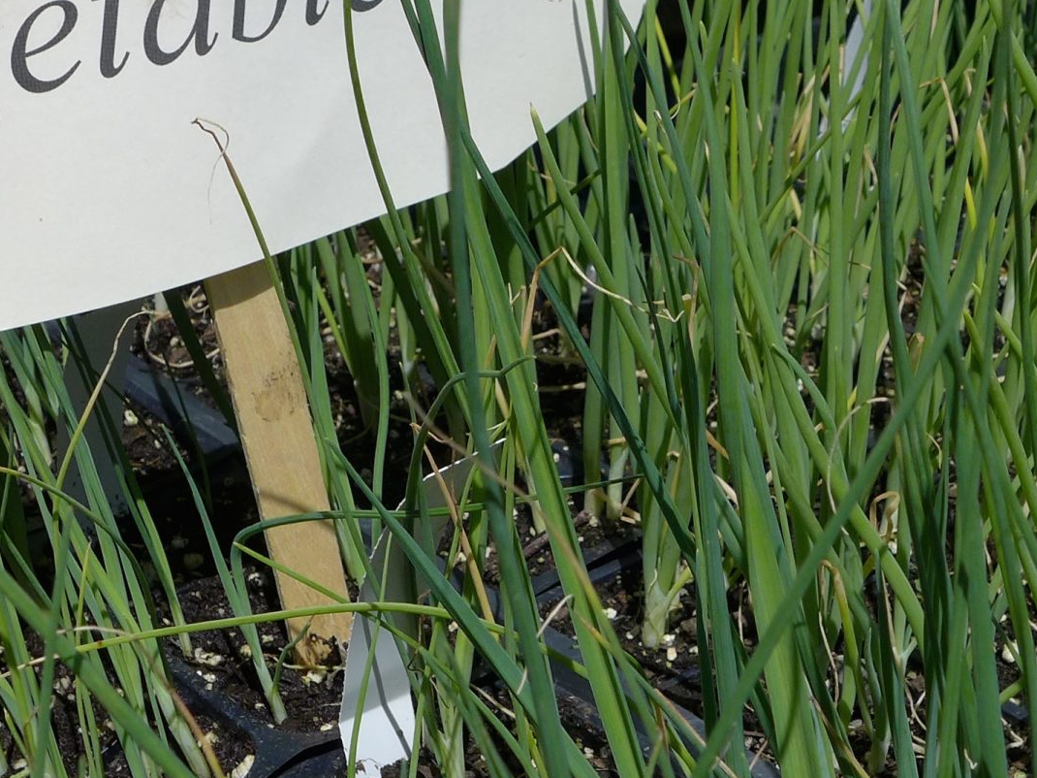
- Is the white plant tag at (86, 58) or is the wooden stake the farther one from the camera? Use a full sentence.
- Depth comparison of the white plant tag at (86, 58) and the wooden stake: the farther is the wooden stake.
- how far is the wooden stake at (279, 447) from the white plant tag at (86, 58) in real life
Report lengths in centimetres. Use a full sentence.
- A string stretched from the white plant tag at (86, 58) to the wooden stake at (279, 447) would measure 10 centimetres.
